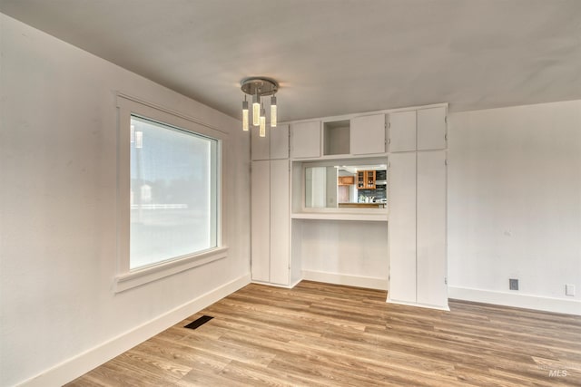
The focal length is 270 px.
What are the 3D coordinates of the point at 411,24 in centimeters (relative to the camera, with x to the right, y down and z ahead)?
(76, -106, 171)

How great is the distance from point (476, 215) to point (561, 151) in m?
1.12

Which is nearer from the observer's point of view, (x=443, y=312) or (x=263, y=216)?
(x=443, y=312)

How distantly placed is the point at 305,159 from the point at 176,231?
1929mm

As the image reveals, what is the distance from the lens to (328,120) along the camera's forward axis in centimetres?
372

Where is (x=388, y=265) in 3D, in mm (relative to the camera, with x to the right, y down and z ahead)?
(1349, 991, 3766)

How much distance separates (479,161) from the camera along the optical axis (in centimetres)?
341

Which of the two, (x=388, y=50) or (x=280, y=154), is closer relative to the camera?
(x=388, y=50)

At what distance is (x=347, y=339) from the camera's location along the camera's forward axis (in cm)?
252

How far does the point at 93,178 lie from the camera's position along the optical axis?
2.11m

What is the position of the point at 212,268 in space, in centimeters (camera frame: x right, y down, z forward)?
(-97, 94, 340)

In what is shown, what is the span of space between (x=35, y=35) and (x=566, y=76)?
13.8 feet

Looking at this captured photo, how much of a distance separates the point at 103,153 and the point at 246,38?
144 cm

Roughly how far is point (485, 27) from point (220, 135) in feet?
9.14

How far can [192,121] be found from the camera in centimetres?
305

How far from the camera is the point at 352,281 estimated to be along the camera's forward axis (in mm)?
4008

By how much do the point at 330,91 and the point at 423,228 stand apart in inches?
76.1

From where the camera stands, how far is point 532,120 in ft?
10.5

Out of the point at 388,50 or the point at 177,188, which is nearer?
the point at 388,50

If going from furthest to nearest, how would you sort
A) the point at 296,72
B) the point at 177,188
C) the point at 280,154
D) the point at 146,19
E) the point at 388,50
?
1. the point at 280,154
2. the point at 177,188
3. the point at 296,72
4. the point at 388,50
5. the point at 146,19

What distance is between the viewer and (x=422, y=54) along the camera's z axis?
2.08m

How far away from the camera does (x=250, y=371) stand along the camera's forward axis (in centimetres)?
207

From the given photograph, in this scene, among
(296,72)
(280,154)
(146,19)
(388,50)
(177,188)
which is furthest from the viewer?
(280,154)
